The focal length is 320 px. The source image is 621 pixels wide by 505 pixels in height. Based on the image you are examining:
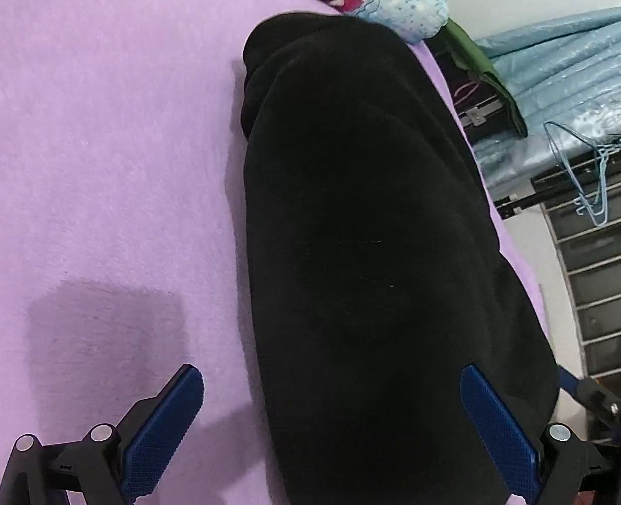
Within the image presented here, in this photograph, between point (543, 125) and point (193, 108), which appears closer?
point (193, 108)

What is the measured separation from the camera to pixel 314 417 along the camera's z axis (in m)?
0.140

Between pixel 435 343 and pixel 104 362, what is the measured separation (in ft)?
0.535

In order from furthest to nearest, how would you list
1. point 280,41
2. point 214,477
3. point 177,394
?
point 280,41
point 214,477
point 177,394

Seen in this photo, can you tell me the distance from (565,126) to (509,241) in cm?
62.4

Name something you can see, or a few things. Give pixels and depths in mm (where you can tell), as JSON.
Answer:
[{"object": "black garment", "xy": [375, 277], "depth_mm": 152}, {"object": "hanging blue hanger", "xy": [591, 180]}, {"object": "blue curtain", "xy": [617, 67]}, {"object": "purple bed", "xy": [78, 154], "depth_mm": 154}]

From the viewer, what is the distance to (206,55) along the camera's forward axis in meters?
0.259

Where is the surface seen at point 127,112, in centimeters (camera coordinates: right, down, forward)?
(-13.2, -10.3, 18.6)

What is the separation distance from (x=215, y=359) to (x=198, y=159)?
139 mm

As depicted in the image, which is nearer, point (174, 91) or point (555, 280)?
point (174, 91)

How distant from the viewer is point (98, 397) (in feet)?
0.393

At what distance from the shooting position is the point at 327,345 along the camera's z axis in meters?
0.148

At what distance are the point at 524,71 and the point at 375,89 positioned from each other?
1206 mm

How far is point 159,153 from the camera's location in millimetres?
195

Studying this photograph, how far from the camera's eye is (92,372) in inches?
4.85

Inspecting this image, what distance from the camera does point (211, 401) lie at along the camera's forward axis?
6.22 inches

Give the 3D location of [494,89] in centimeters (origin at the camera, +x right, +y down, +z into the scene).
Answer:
(50.2, -47.6, 70.3)

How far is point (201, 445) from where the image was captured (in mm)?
143
